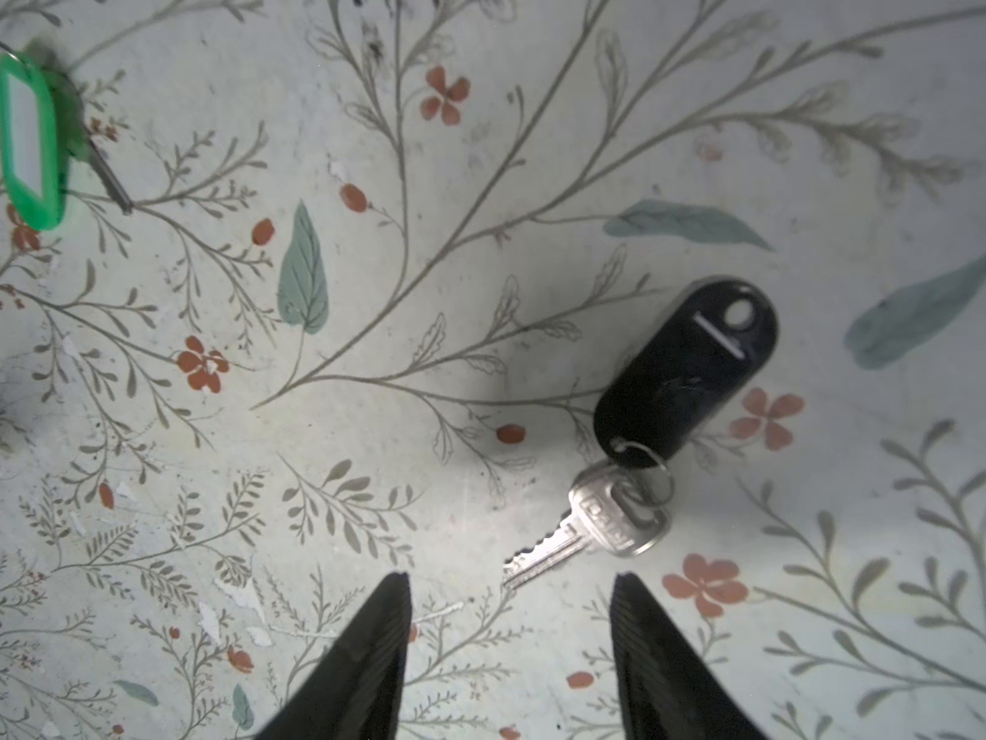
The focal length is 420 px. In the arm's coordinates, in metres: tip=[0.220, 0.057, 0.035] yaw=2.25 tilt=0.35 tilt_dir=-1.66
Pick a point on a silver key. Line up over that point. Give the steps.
Silver key: at (605, 520)
Spot straight below the gripper: (530, 526)
Gap right in the picture: about 0.021 m
Gap up in the picture: about 0.006 m
Picture right, in the arm's axes = (cos(yaw), sin(yaw)) = (cos(2.25), sin(2.25)) = (-0.628, 0.778)
Picture up, in the arm's axes = (-sin(yaw), cos(yaw)) = (-0.778, -0.628)
Move = gap right * picture right + gap up * picture up = 0.021 * (-0.628, 0.778) + 0.006 * (-0.778, -0.628) = (-0.018, 0.013) m
New position = tip + move = (0.220, 0.057) + (-0.018, 0.013) = (0.202, 0.070) m
Distance to move = sqrt((-0.018)^2 + 0.013^2) = 0.022 m
Lined up before moving (within 0.02 m)? 0.022 >= 0.02, so no
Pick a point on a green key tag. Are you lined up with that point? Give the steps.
Green key tag: at (34, 160)
Spot straight below the gripper: (530, 526)
Gap right in the picture: about -0.150 m
Gap up in the picture: about 0.097 m
Picture right, in the arm's axes = (cos(yaw), sin(yaw)) = (cos(2.25), sin(2.25)) = (-0.628, 0.778)
Picture up, in the arm's axes = (-sin(yaw), cos(yaw)) = (-0.778, -0.628)
Move = gap right * picture right + gap up * picture up = -0.150 * (-0.628, 0.778) + 0.097 * (-0.778, -0.628) = (0.019, -0.178) m
New position = tip + move = (0.220, 0.057) + (0.019, -0.178) = (0.239, -0.121) m
Distance to move = sqrt(0.019^2 + (-0.178)^2) = 0.179 m
Lined up (within 0.02 m)? 0.179 >= 0.02, so no
